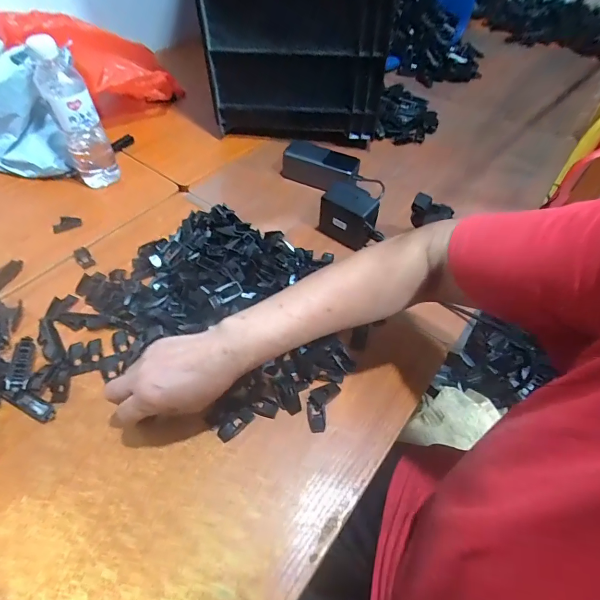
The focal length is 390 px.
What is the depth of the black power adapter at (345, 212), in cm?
57.3
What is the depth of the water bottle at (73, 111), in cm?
58.1
